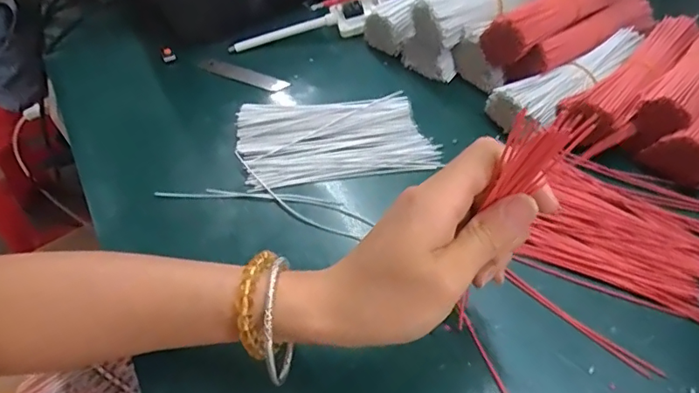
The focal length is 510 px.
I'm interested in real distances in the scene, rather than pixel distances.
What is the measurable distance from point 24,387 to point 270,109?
0.457m

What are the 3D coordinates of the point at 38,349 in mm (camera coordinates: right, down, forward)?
(-152, 75, 248)

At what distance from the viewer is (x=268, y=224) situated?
0.370 meters

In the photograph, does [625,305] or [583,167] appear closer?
[625,305]

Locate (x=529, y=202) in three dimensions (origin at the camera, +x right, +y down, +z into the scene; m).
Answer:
(0.079, 0.002, 0.224)

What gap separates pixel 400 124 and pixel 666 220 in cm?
19.7

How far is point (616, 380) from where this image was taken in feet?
0.890

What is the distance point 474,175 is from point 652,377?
0.154m

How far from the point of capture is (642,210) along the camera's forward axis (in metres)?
0.341

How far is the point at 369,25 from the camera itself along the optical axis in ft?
1.579

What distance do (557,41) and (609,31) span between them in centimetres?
6.3

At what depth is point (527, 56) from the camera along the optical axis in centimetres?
40.6

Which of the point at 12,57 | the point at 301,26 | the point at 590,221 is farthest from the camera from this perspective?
the point at 12,57

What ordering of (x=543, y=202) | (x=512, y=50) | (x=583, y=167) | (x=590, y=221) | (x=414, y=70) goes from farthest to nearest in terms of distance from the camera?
(x=414, y=70) → (x=512, y=50) → (x=583, y=167) → (x=590, y=221) → (x=543, y=202)

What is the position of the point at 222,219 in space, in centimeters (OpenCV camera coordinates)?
(-9.4, 1.7, 37.7)

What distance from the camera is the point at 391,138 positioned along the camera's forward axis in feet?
1.332

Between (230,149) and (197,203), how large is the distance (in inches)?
2.29

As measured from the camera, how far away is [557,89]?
15.52 inches

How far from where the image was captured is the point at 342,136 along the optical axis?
40.9 centimetres

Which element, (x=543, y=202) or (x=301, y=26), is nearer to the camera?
(x=543, y=202)

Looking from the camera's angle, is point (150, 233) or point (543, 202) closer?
point (543, 202)

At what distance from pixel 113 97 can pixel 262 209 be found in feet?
0.846

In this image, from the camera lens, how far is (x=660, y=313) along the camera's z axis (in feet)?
0.964
